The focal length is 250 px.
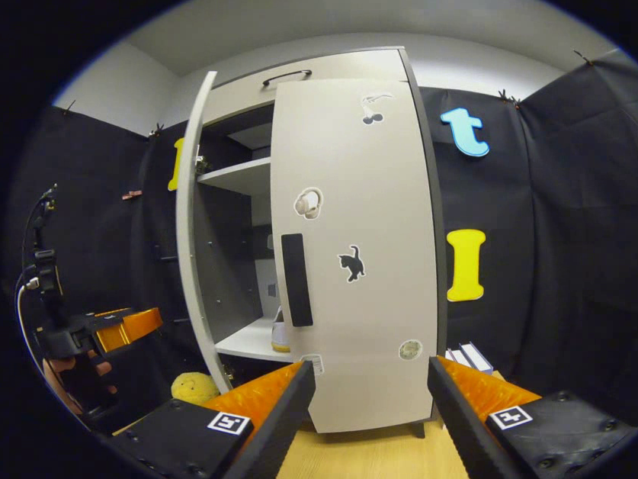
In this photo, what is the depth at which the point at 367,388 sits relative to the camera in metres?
0.36

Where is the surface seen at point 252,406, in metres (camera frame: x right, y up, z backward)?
(-0.036, -0.085, -0.085)

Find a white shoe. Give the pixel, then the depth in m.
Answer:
[280,336], 0.484 m

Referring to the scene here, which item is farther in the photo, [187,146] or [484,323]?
[484,323]

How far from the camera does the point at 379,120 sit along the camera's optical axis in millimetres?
369

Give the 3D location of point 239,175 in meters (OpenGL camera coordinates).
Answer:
(-0.192, 0.169, -0.542)

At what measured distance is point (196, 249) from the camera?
505 millimetres

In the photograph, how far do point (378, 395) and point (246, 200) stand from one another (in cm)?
69.6

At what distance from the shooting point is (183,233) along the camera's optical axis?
45.9 cm

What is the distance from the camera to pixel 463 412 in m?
0.06

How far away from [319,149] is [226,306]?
487 mm

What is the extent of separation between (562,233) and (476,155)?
0.52m

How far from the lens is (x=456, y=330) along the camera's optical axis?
0.84 m

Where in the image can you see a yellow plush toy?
[196,389]

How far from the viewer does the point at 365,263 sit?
0.37 meters

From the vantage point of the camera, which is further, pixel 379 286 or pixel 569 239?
pixel 569 239

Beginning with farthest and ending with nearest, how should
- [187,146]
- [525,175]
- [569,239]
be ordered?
1. [525,175]
2. [569,239]
3. [187,146]

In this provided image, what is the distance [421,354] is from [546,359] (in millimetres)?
886

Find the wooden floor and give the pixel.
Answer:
(363, 475)

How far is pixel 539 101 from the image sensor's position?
1.890 ft
